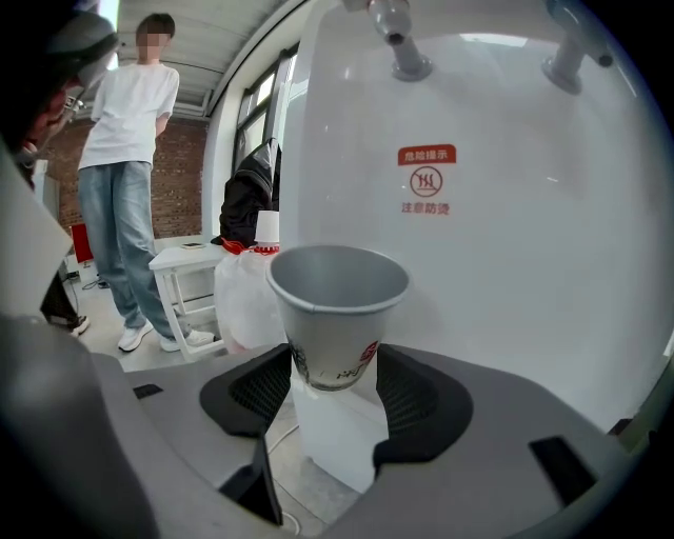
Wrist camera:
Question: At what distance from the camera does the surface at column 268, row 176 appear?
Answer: The surface at column 268, row 176 sits about 49 cm away.

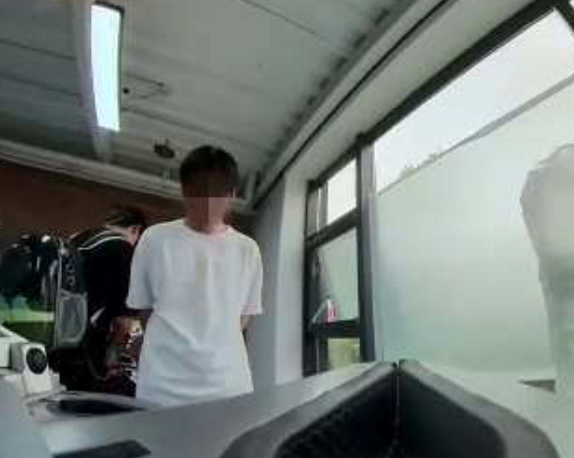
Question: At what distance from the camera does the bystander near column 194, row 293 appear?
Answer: The bystander near column 194, row 293 sits about 93 cm away.

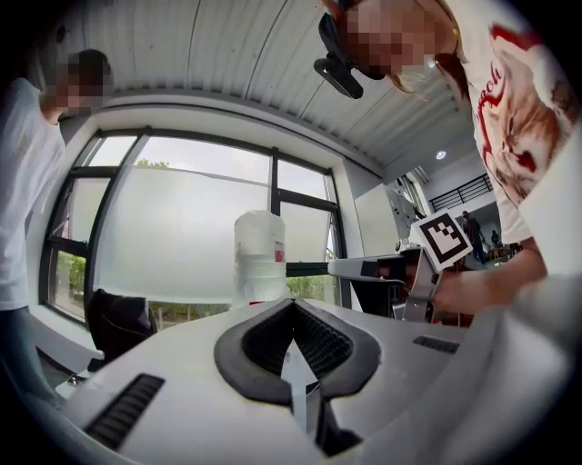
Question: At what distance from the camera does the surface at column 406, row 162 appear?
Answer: The surface at column 406, row 162 sits about 199 cm away.

